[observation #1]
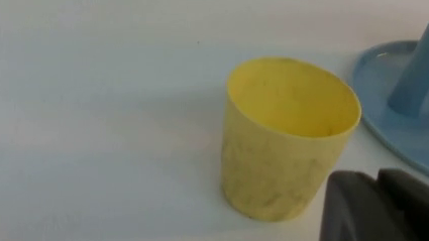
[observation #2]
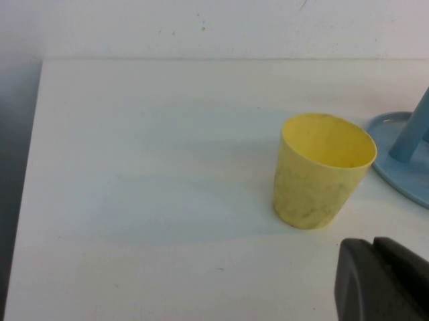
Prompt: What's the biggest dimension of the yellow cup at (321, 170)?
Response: about 10.6cm

